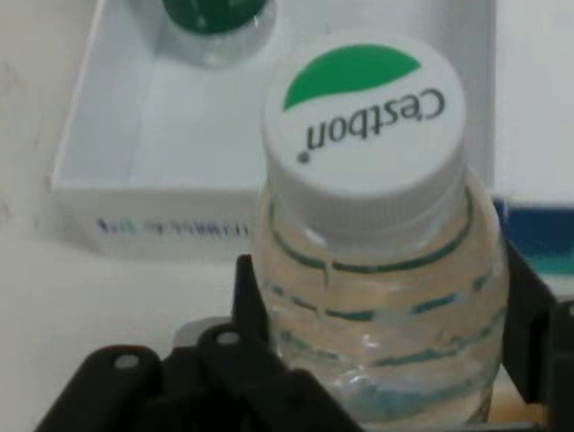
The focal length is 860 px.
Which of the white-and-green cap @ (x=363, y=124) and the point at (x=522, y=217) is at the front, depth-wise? the white-and-green cap @ (x=363, y=124)
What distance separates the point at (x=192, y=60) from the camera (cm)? approximately 49.2 cm
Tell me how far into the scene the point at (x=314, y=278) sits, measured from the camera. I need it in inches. approximately 6.1 in
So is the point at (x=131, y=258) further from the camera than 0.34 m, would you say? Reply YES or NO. YES
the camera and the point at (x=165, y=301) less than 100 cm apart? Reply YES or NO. YES
